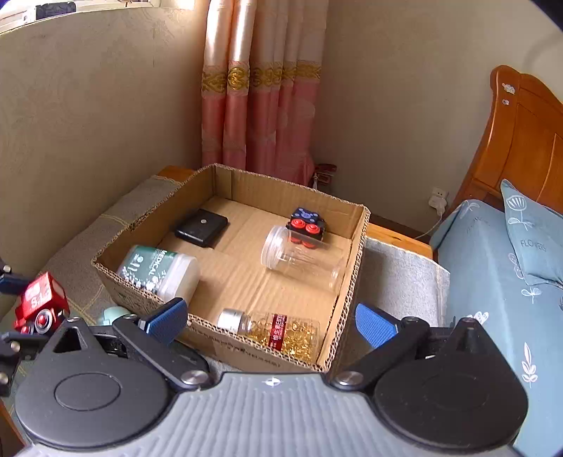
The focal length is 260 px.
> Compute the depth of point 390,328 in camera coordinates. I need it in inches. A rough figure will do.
4
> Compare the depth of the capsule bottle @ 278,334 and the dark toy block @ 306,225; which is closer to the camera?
capsule bottle
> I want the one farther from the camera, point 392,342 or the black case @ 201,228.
black case @ 201,228
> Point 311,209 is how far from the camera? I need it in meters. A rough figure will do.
0.39
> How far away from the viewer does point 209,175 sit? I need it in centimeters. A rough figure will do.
40
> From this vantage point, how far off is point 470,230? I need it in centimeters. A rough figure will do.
75
